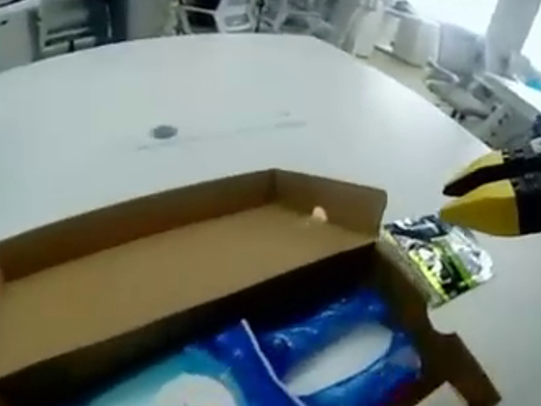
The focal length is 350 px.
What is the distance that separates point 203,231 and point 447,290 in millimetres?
272

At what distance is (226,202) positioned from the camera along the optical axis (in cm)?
35.4

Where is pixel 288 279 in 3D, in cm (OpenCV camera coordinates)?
(1.2, 4.9, 22.2)

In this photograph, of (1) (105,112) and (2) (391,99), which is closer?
(1) (105,112)

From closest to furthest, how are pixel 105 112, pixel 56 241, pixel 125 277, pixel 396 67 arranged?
pixel 125 277
pixel 56 241
pixel 105 112
pixel 396 67

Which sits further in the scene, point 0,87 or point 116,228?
point 0,87

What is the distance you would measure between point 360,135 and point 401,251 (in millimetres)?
272

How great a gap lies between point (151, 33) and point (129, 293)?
9.954ft

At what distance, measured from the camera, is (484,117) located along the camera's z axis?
2272mm

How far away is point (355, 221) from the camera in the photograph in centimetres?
28.2

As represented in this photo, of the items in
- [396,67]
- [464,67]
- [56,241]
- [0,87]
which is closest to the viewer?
[56,241]

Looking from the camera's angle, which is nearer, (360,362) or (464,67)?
(360,362)

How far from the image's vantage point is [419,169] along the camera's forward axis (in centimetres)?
54.0

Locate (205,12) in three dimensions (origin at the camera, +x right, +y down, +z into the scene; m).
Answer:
(-0.464, -1.428, 2.243)

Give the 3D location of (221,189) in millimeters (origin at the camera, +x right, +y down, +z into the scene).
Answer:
(-49, -15, 349)

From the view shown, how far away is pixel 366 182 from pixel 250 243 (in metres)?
0.259

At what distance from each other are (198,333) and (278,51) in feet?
2.909

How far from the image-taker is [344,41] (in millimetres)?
3396

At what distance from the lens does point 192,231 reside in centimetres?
32.0

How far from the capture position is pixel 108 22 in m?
2.254

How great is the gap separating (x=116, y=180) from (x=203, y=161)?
4.56 inches

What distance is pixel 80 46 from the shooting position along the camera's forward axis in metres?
2.475

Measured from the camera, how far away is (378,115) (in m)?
0.678
